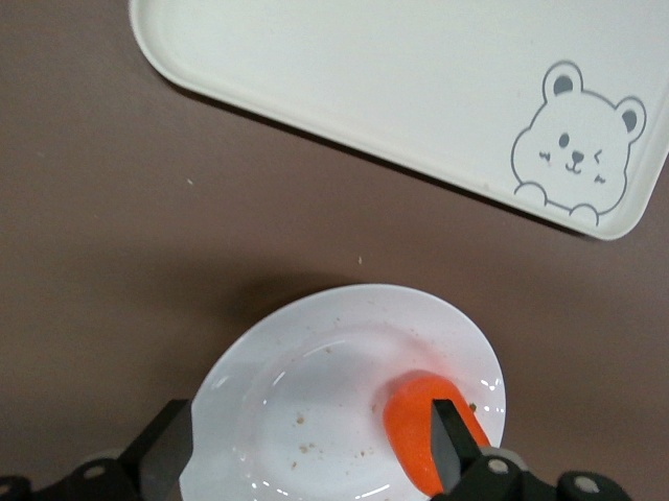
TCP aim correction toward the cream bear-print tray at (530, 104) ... right 15 cm; up 16 cm
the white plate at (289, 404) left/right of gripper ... left
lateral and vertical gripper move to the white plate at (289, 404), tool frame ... left 2 cm; down 5 cm
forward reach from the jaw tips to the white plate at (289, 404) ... 11 cm
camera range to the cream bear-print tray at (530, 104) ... 29 cm
